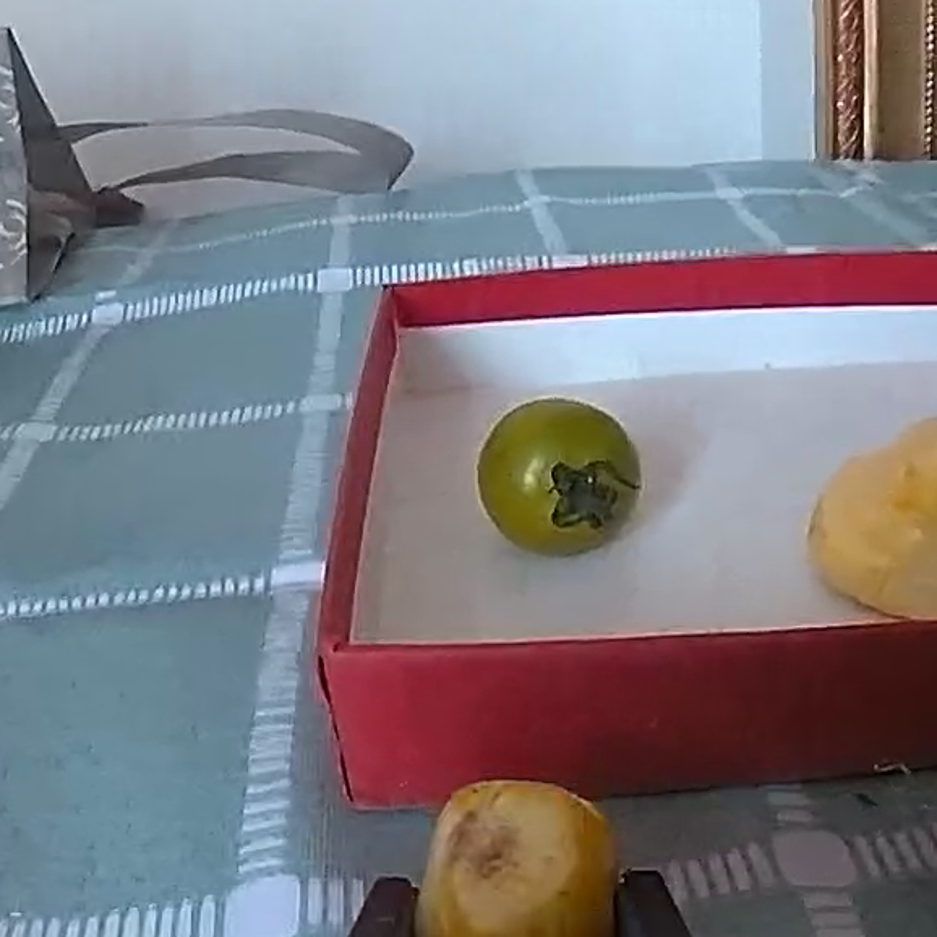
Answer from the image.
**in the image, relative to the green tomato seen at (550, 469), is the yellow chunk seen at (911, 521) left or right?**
right

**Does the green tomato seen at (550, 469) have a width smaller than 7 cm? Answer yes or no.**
Yes

